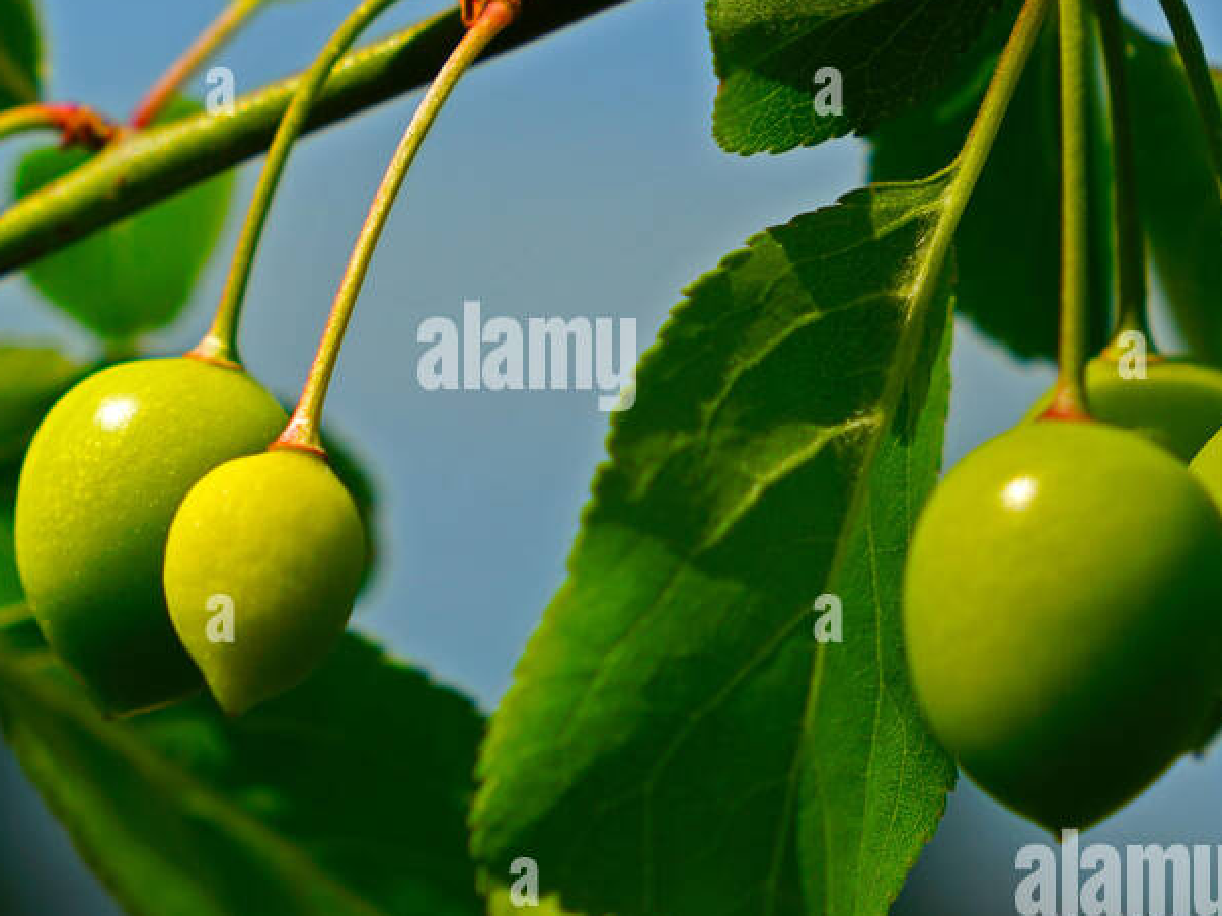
> how far is it the green leaf located at 740,698 to the fruit cluster located at 1184,590
Answer in m. Format: JSON
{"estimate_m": 0.030}
> Along the viewing direction, how far away is the fruit cluster located at 1184,590 in m? Format: JSON
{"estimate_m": 0.154}
> How far is the green leaf located at 740,698 from me, looking through this camera in m? Format: JSON
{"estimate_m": 0.175}
